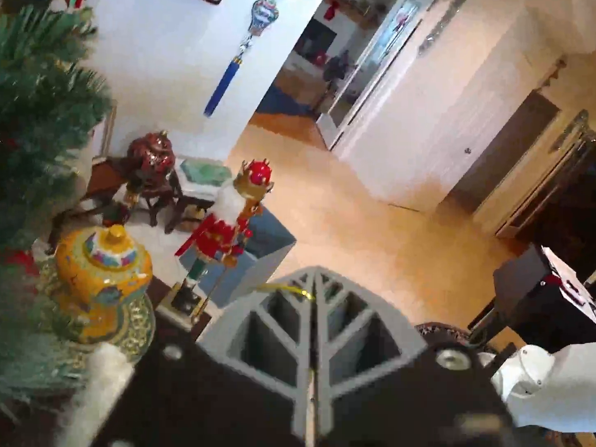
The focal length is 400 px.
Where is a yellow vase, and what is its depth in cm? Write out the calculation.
Position in the image: (102, 265)
Edges: (63, 286), (149, 281)
Apparent span = √((149 - 63)² + (286 - 281)²) = 86 px
Real span ≈ 12.6 cm
Distance from the camera = focal length · real span / apparent span = 400 · 12.6 / 86 = 58.6 cm
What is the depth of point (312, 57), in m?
4.393
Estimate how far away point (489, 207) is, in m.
5.495
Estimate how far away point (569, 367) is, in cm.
43.0
